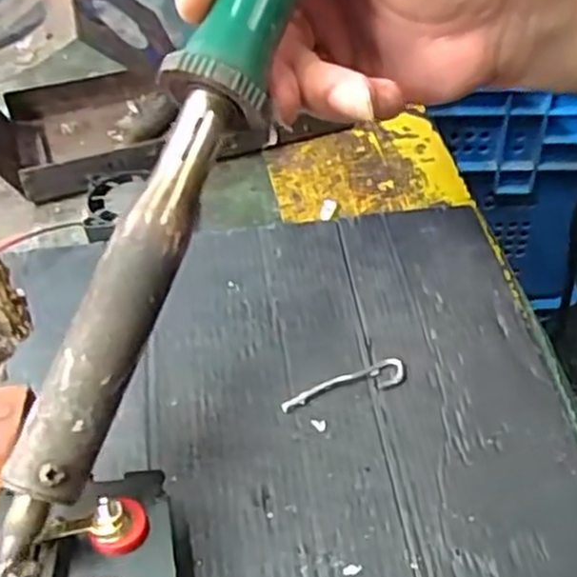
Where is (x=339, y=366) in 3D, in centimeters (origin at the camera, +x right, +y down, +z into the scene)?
(2.1, 3.0, 27.5)

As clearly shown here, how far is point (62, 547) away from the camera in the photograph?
0.209 metres

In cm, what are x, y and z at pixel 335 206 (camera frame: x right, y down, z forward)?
(2.4, -3.8, 34.8)

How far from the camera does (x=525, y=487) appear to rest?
0.233m

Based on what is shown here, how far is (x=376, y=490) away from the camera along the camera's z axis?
239 millimetres

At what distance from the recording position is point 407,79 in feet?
0.930

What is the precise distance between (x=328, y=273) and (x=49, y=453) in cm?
14.8

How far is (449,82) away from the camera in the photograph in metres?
0.280

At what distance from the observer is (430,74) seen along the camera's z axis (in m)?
0.279

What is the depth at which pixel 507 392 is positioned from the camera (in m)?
0.261

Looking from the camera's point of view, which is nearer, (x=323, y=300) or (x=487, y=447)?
(x=487, y=447)

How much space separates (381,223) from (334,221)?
0.075 feet

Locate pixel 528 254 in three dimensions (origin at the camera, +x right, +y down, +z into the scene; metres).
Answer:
(0.281, -0.038, 0.821)

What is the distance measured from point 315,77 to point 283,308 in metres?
0.095

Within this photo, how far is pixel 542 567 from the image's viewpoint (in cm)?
21.2

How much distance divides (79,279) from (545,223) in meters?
0.600

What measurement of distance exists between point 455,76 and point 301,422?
5.61 inches

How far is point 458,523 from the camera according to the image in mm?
228

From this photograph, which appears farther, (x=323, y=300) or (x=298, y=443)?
(x=323, y=300)

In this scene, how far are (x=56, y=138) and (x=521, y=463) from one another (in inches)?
11.48
